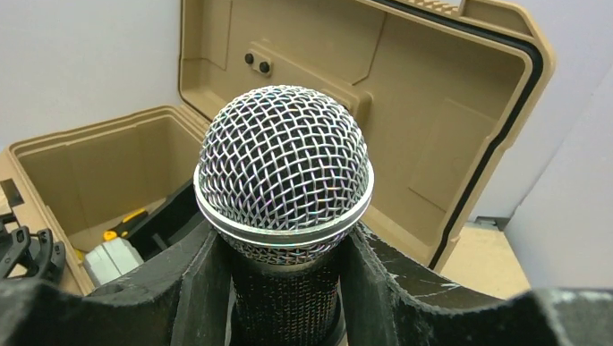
### which one closer to camera, the microphone at pixel <285, 165> or the surface at <528, 134>? Tell me briefly.
the microphone at pixel <285, 165>

### I need the actual distance from the microphone at pixel <285, 165> to the surface at <528, 134>, not the on-screen one. (in m) Tell me briefly.
Estimated: 0.653 m.

### Of the surface at <512, 271> and the surface at <506, 35>, which one is farther from the camera? Tell me briefly.
the surface at <512, 271>

### Find the depth of the surface at <225, 37>. (in m) Tell me briefly.
It's roughly 0.518 m from the lens.

